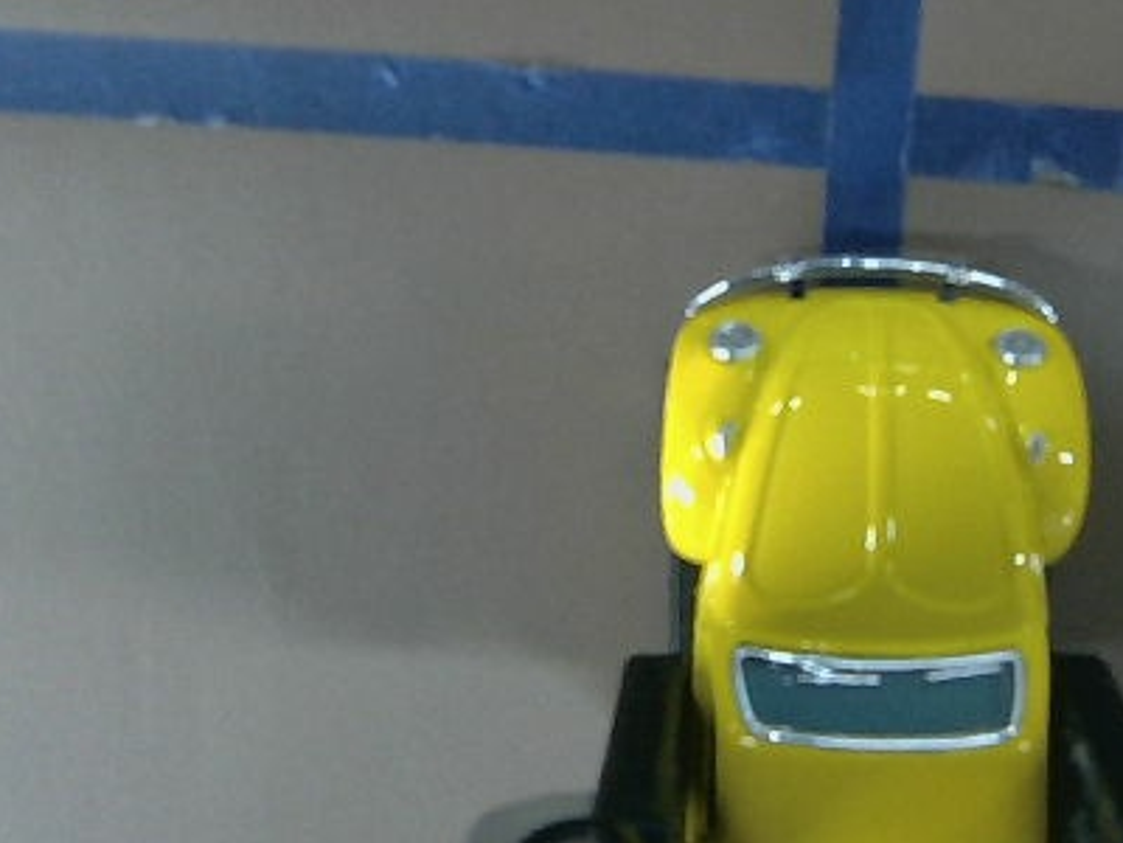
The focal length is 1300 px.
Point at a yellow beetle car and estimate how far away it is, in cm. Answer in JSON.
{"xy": [874, 459], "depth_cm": 13.0}
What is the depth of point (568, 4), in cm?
15.4
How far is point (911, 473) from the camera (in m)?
0.130
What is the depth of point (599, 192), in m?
0.157
